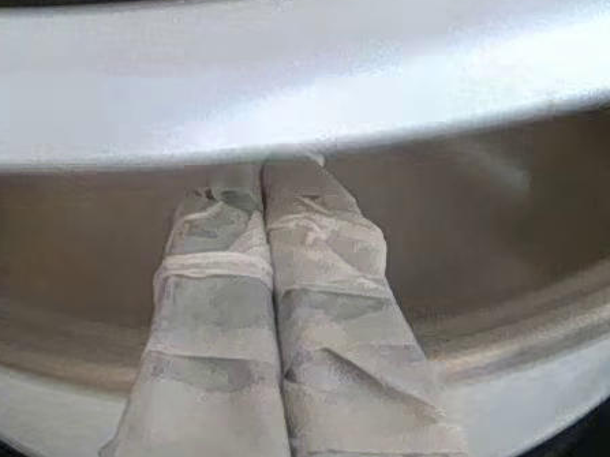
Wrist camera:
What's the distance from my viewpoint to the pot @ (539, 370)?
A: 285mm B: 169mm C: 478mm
B: 169mm

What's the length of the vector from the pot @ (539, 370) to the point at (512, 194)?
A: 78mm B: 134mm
B: 134mm

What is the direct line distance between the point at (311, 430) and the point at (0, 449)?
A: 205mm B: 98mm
A: 205mm

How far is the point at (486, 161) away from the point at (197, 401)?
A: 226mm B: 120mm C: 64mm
A: 226mm

